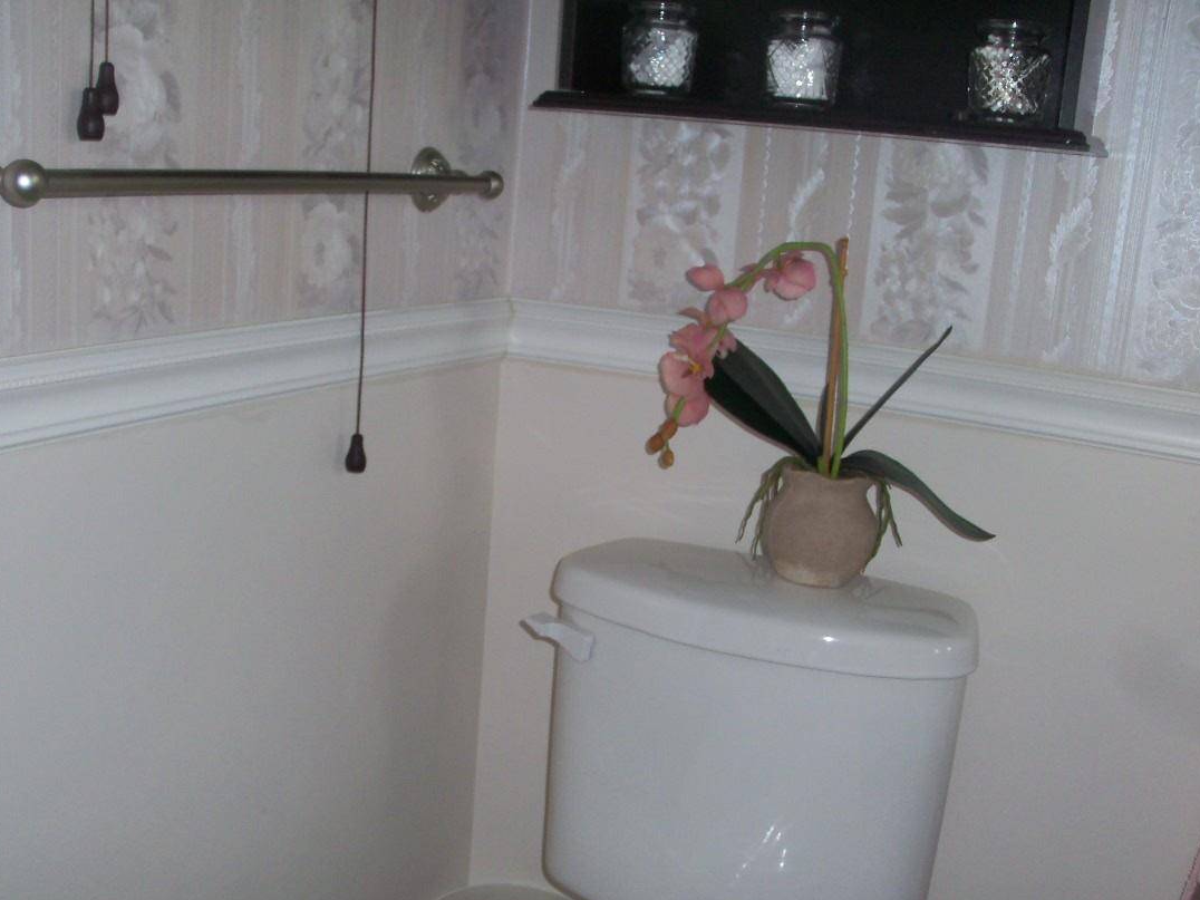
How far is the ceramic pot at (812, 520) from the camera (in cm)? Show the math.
Opposite edges: (759, 531), (880, 531)
Physical span ~ 12.4 cm
Span in pixels = 880 - 759 = 121 px
Focal length ~ 1440 px
Depth = focal length * physical span / span in pixels = 1440 * 12.4 / 121 = 147.6 cm
